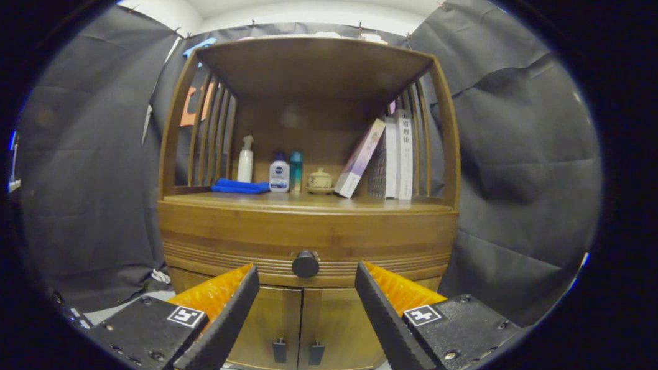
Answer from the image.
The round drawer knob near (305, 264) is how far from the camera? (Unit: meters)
Roughly 0.24 meters from the viewpoint.
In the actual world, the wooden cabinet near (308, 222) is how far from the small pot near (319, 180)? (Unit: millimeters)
It comes to 289 millimeters.
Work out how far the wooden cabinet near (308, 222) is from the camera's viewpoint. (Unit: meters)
Somewhere near 0.28 meters.
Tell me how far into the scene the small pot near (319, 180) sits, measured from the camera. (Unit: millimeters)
560 millimeters from the camera.
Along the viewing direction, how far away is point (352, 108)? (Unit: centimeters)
Roughly 65 centimeters from the viewpoint.
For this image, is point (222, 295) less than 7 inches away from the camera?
yep
